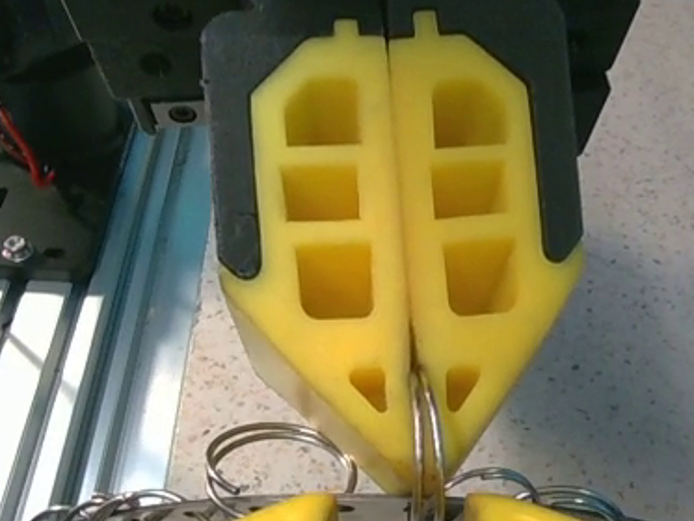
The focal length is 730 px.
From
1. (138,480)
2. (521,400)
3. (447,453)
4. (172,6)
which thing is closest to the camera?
(447,453)

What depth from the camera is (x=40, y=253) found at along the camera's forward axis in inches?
14.63

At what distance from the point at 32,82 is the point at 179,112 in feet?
0.790

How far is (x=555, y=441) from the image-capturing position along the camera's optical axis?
334 mm

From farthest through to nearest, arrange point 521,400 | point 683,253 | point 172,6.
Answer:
point 683,253, point 521,400, point 172,6

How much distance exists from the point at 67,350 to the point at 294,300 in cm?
28.2

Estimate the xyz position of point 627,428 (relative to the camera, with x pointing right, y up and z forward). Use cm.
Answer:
(13.5, -8.1, 34.1)

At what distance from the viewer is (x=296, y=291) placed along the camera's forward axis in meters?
0.099

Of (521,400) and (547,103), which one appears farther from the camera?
(521,400)

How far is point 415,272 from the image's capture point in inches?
3.93

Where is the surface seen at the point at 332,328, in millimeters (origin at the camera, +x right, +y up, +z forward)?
(-2, -9, 98)

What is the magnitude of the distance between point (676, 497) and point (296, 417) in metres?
0.176

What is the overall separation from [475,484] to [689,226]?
0.226 m

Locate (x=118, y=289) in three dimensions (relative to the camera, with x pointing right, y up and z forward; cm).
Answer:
(-11.5, -1.4, 37.5)

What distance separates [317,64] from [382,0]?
0.050 feet

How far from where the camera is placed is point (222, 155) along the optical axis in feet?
0.335

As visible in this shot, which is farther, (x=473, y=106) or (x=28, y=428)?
(x=28, y=428)

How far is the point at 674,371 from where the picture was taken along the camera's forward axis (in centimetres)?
36.4

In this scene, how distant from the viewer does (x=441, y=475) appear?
3.79 inches

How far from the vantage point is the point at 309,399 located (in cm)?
10.2

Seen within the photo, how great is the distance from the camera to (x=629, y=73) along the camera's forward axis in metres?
0.531

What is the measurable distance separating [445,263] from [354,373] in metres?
0.020

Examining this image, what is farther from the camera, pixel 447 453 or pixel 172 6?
pixel 172 6
